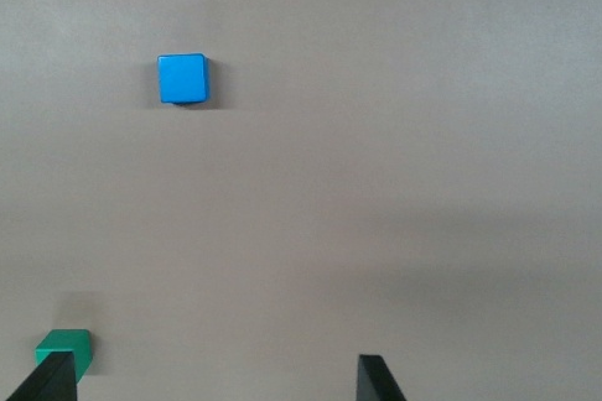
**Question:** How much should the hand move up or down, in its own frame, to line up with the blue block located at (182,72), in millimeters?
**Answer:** Up: 146 mm

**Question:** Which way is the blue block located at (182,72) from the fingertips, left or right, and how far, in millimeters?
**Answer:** Left: 61 mm

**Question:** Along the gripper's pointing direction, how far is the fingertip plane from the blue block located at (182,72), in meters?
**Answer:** Around 0.364 m

